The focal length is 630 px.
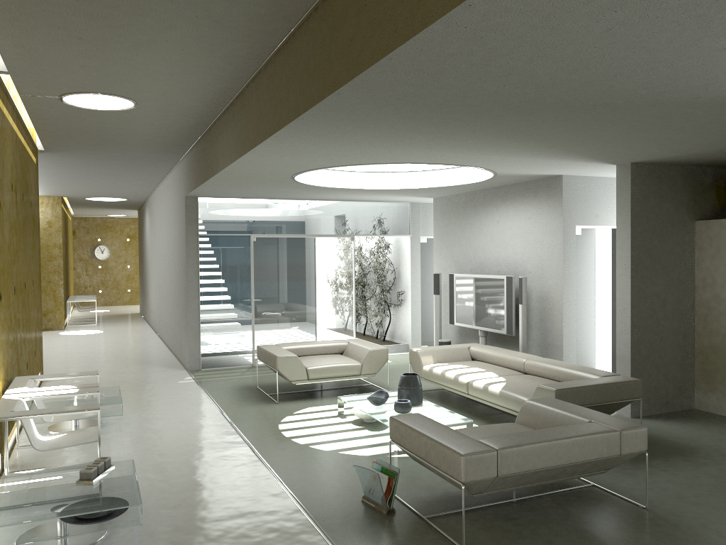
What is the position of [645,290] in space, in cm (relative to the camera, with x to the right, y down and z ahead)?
(302, 19, 672)

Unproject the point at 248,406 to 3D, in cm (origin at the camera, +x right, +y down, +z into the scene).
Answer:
(-134, 157, 736)

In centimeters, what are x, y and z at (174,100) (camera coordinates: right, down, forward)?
(-186, -169, 619)

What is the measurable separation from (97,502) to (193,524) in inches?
26.3

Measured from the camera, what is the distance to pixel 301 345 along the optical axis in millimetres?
8397

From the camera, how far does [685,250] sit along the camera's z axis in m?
6.94

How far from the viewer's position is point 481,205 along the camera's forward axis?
9154 mm

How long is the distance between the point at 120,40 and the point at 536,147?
352cm

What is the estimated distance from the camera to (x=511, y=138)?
5175 millimetres

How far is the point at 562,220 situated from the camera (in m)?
7.58

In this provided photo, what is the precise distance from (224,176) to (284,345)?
7.79ft

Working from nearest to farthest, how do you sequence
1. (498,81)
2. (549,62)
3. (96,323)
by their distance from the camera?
1. (549,62)
2. (498,81)
3. (96,323)

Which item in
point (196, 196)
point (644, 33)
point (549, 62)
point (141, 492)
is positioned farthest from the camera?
point (196, 196)

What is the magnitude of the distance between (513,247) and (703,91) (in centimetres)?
482

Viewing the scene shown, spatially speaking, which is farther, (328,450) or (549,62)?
(328,450)

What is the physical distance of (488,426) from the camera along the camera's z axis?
484cm

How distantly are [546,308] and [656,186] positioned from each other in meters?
1.97

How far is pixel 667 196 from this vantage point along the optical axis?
6823 mm

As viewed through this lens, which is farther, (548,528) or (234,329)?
(234,329)

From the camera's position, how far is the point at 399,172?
888 centimetres

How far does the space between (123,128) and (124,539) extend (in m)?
5.09

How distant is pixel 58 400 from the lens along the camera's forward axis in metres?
6.46

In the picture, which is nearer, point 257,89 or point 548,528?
point 548,528
